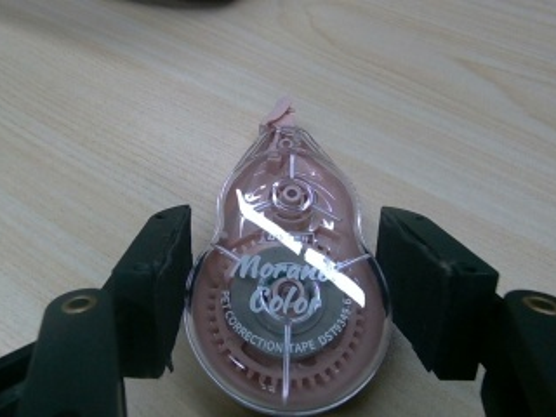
From where the camera is, is the pink correction tape dispenser @ (x=287, y=296) the more distant one compared to the spot at pixel (x=443, y=120)?
(1) No
(2) Yes
Answer:
(1)
depth from camera for the spot at pixel (x=185, y=23)
(1) 9.5cm
(2) 29.4cm
(3) 51.5cm
(4) 16.7cm
Answer:
(4)
please estimate depth for the spot at pixel (x=179, y=105)
(1) 6.9cm
(2) 30.1cm
(3) 3.3cm
(4) 14.4cm
Answer:
(4)
How far is the spot at pixel (x=207, y=301) from where the picture was taken?
(1) 29.8cm
(2) 15.5cm
(3) 8.1cm
(4) 4.2cm
Answer:
(3)
how far is the spot at pixel (x=350, y=92) from the spot at pixel (x=426, y=63) in real life
(1) 30.6cm
(2) 3.8cm
(3) 15.3cm
(4) 7.6cm
Answer:
(2)
